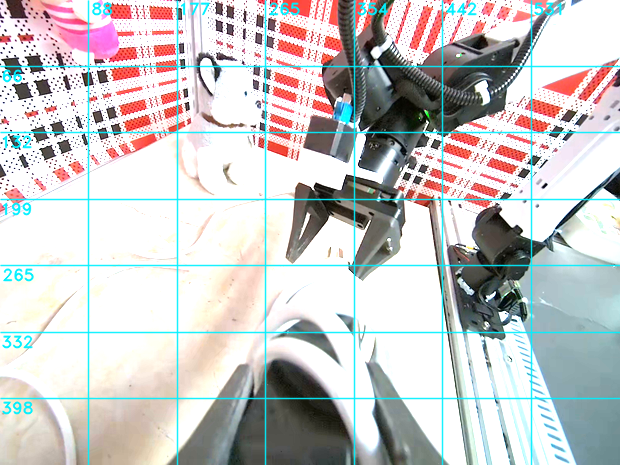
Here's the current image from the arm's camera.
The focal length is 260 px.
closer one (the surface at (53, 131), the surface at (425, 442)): the surface at (425, 442)
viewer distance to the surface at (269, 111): 74.8 centimetres
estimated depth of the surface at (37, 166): 46.9 centimetres
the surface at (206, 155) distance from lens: 51.4 centimetres
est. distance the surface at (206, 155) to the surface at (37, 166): 29.9 centimetres
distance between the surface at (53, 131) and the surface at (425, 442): 68.7 centimetres
